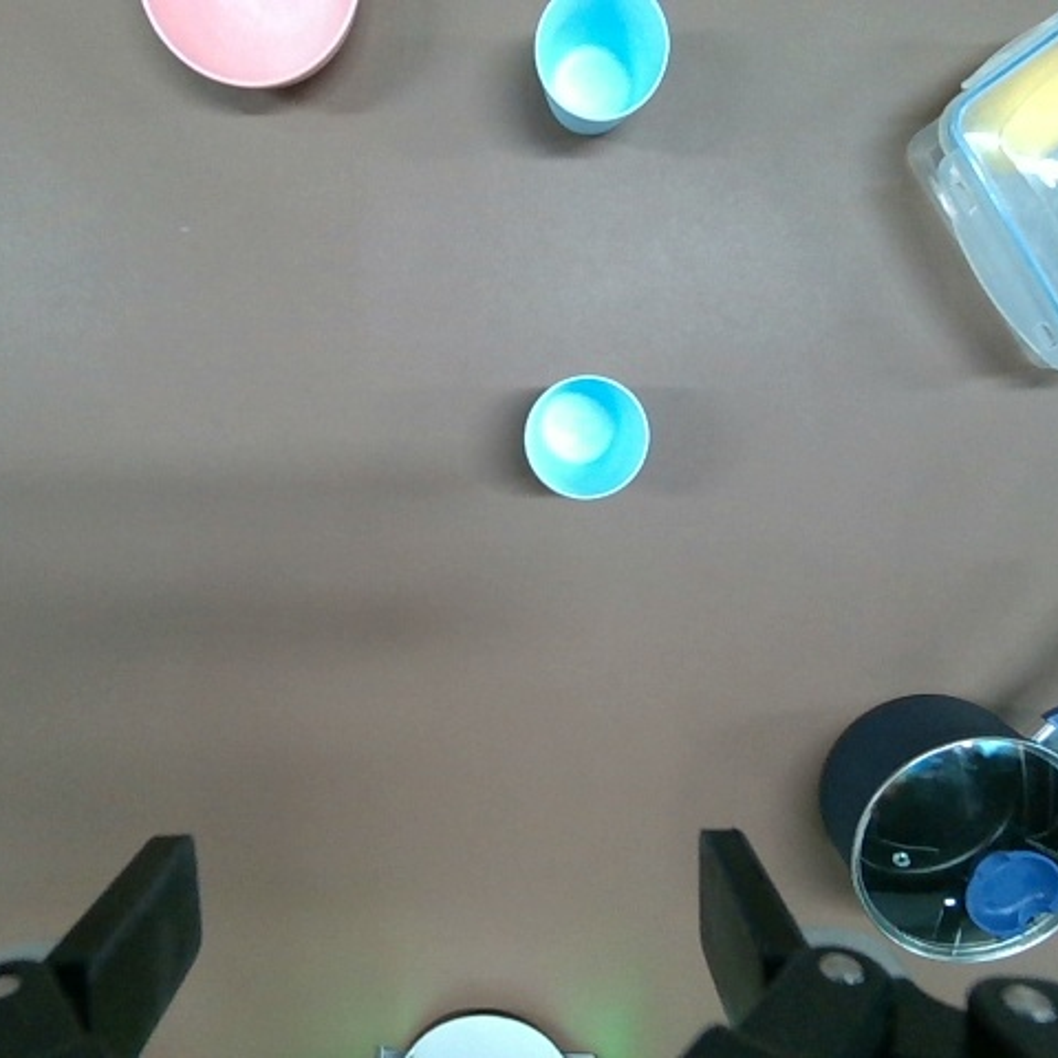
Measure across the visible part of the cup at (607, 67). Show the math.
Physical size ≈ 7.9 cm
Edges: (536, 67), (664, 67)
Apparent size = 664 − 536 = 128 px
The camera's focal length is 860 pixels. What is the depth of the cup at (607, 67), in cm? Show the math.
Distance = focal length × physical size / apparent size = 860 × 7.9 / 128 = 53.1 cm
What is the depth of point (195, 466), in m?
0.618
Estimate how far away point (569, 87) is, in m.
0.551
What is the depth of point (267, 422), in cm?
61.0
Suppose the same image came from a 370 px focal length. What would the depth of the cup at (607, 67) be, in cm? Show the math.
Distance = focal length × physical size / apparent size = 370 × 7.9 / 128 = 22.8 cm
